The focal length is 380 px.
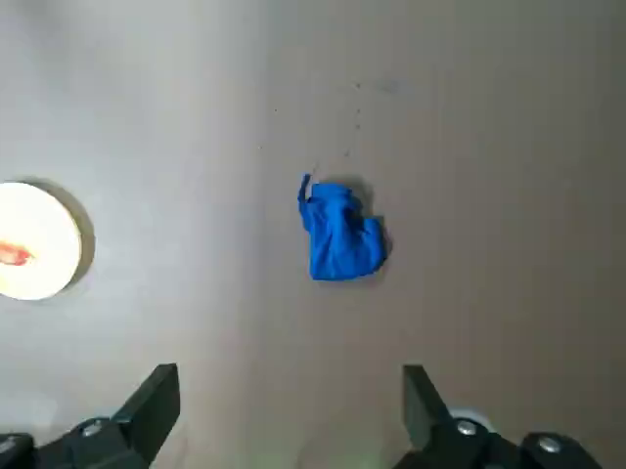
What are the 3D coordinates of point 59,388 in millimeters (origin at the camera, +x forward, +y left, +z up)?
(640, 435, -260)

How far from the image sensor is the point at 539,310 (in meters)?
0.580

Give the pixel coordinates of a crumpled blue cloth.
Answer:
(340, 233)

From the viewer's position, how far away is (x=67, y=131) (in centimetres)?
56.7

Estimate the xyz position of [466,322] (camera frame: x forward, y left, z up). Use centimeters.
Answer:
(58.9, -23.7, -13.6)

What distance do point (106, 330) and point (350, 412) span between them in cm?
42.5

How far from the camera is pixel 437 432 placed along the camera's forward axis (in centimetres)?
9.7

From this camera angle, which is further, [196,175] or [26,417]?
[26,417]

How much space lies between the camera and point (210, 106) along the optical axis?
0.551 meters

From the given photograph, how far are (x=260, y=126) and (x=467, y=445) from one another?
52.2 cm

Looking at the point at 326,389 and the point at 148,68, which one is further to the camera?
the point at 326,389

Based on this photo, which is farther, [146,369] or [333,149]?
[146,369]

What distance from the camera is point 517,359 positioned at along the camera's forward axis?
59.4 centimetres

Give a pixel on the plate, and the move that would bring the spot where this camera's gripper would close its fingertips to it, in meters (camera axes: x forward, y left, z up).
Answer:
[40, 245], offset (0.437, 0.424, 0.039)

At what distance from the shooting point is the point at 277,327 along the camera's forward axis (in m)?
0.604

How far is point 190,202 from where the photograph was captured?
57.6cm

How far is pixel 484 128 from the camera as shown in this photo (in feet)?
1.768

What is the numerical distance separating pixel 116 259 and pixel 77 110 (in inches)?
9.09

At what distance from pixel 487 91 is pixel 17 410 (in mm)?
919
